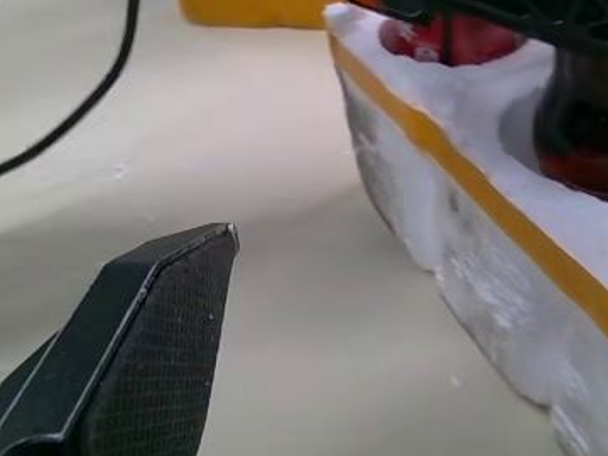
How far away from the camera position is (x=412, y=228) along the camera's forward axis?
29.1 cm

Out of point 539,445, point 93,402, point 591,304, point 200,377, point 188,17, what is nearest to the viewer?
point 93,402

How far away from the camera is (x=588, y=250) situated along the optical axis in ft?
0.570

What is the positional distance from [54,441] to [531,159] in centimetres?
19.7

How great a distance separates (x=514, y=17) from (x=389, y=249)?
17.5 centimetres

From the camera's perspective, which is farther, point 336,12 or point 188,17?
point 188,17

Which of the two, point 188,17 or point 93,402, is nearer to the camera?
point 93,402

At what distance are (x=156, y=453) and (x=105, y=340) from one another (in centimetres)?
1.4

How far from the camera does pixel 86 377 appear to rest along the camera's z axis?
6.4cm

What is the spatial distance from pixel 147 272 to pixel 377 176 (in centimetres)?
23.8

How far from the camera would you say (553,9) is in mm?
162

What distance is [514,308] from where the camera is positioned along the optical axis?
0.223 meters

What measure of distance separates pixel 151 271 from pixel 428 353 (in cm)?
22.1

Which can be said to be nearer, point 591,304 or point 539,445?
point 591,304

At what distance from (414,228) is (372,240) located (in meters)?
0.048

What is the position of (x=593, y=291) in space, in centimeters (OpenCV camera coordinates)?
(7.7, 1.7, 17.2)

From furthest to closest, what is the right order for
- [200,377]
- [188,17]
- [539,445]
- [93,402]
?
1. [188,17]
2. [539,445]
3. [200,377]
4. [93,402]

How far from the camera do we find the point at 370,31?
0.280 meters

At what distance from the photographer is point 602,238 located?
6.88 inches

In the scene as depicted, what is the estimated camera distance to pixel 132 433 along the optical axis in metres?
0.068

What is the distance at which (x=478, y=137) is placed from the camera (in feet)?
0.696

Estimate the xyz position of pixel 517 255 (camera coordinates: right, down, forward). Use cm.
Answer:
(6.7, 0.9, 20.4)

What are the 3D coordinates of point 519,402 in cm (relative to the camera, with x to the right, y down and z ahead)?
(8.5, 7.0, 25.9)
